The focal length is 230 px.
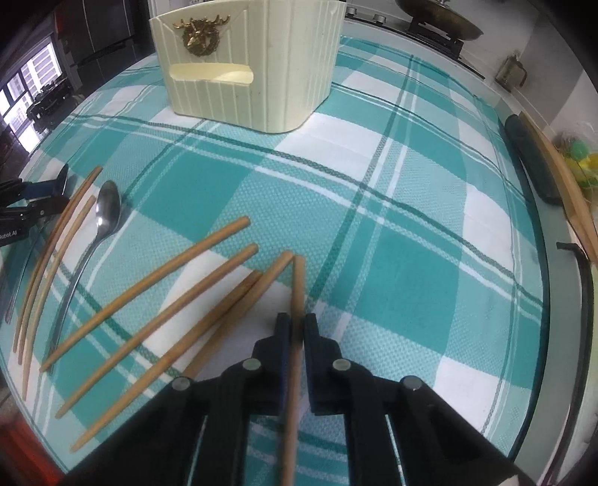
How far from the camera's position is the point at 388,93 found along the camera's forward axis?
9.40 inches

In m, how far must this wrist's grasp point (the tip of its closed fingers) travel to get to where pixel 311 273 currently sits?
0.030

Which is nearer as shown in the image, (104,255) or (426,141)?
(104,255)

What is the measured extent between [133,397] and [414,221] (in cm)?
23.3

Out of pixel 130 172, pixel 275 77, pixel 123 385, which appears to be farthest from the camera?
pixel 130 172

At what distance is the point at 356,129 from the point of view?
0.194 meters

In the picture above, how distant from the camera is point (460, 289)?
0.140 meters

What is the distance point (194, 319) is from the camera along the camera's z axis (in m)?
0.122

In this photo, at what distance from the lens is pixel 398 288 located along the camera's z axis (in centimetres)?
13.7

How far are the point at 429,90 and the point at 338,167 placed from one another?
0.319m

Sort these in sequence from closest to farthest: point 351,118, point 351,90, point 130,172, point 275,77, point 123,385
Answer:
point 123,385
point 275,77
point 130,172
point 351,118
point 351,90

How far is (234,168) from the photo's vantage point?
164mm

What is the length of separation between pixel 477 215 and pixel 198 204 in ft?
0.813

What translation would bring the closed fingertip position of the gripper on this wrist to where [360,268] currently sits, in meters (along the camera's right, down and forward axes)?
(0.040, -0.030, 0.011)

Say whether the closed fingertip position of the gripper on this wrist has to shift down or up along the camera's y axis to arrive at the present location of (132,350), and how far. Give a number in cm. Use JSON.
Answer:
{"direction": "down", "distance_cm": 2.2}

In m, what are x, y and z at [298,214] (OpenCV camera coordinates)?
(0.002, -0.030, 0.152)

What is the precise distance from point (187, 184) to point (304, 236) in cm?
9.9

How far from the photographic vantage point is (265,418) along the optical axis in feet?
0.344

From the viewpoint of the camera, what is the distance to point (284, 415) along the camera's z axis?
0.106 metres

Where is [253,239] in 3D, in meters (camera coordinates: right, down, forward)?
(-0.026, -0.012, 0.144)

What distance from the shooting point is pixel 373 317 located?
0.425 feet

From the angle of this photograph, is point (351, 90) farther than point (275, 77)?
Yes

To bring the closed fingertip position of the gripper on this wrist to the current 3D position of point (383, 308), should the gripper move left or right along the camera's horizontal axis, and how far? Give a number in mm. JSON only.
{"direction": "right", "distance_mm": 53}

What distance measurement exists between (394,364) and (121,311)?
0.178 m

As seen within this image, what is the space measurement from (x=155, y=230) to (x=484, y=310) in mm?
259

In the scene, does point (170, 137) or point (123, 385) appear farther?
point (170, 137)

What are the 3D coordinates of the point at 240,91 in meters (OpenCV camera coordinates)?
(-0.044, -0.136, 0.146)
